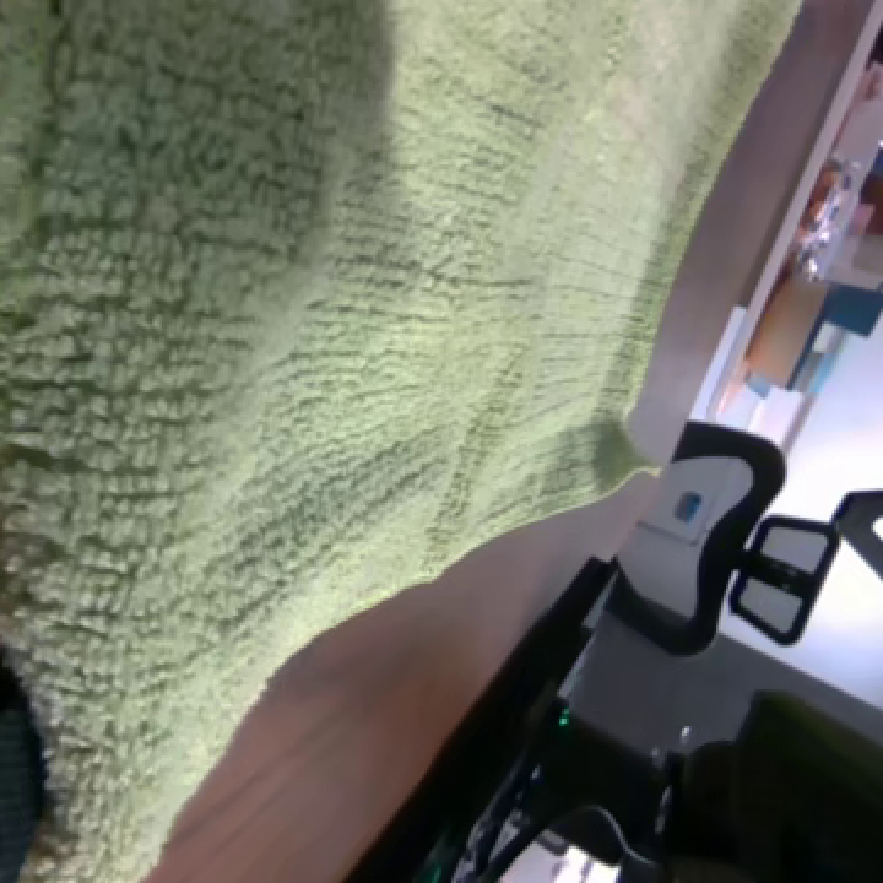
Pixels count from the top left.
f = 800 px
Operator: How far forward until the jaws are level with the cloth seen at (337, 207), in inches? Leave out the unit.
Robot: 1.2
